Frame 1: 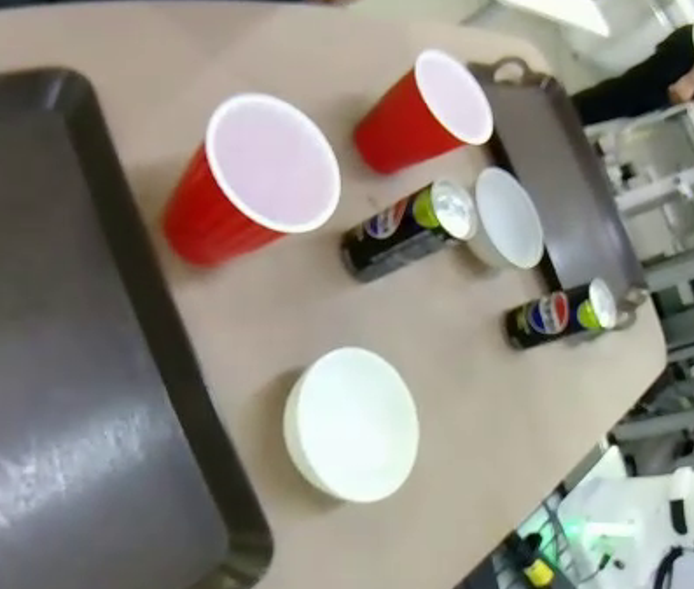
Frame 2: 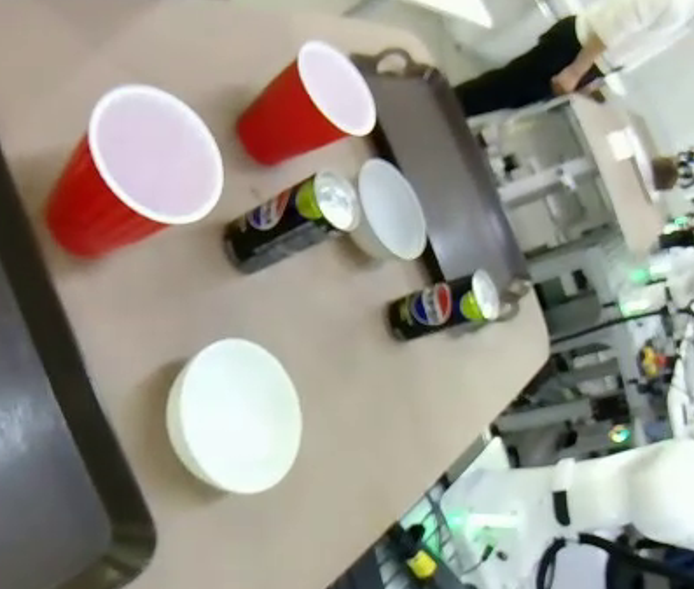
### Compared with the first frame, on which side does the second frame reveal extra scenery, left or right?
Right.

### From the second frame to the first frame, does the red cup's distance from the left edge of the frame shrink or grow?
Grow.

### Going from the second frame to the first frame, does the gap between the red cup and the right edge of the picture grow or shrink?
Shrink.

